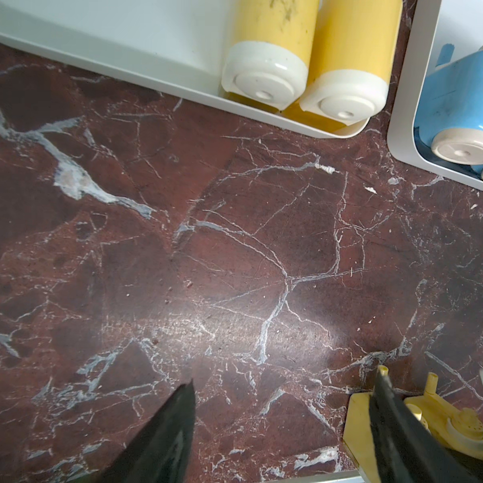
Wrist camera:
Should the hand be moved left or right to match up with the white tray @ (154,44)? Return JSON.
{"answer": "left"}

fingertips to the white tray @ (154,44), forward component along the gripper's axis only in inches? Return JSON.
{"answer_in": 6.7}

